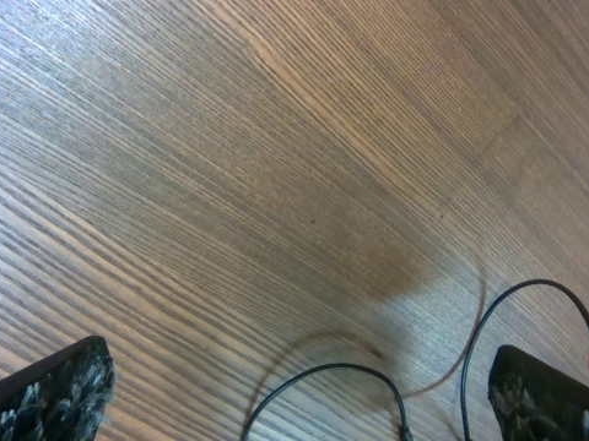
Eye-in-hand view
How much distance separates the camera from the surface at (376,359), in inches? Roughly is fine. Use a full sentence. -> The camera sees the surface at (376,359) at a depth of 11 inches.
Is it the surface at (431,361) or the surface at (206,397) that's farther from the camera? Use a full sentence. -> Depth comparison of the surface at (431,361) and the surface at (206,397): the farther is the surface at (431,361).
What is the depth value of the surface at (347,148), in inches? Roughly is fine. Use a full sentence. -> Along the camera's viewing axis, the surface at (347,148) is 10 inches out.
Compute the depth of the surface at (333,87) in camera coordinates. I need it in inches. Roughly is fine. Use a full sentence. -> The surface at (333,87) sits 9 inches from the camera.
Let me know the depth of the surface at (253,374). I need it in inches. Roughly is fine. Use a full sentence. -> The range from the camera to the surface at (253,374) is 10 inches.
distance from camera to the surface at (180,344), in inches? Roughly is fine. Use a full sentence. -> The range from the camera to the surface at (180,344) is 9 inches.
